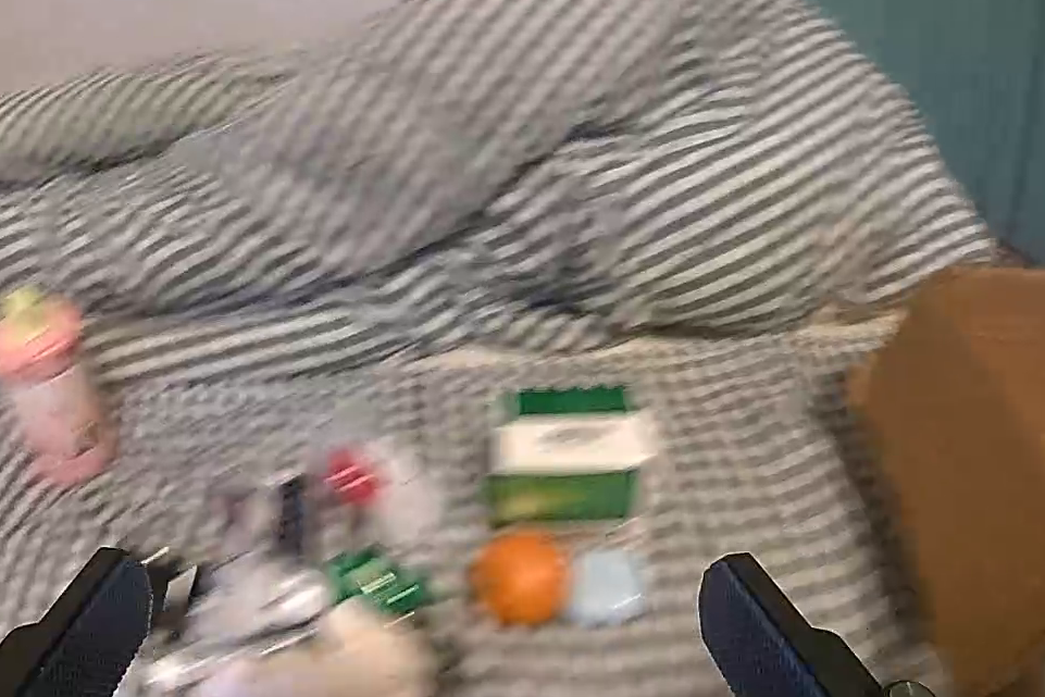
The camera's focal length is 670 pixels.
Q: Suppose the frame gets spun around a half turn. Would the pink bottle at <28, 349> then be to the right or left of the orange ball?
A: right
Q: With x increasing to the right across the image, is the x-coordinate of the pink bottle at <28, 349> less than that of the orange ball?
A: yes
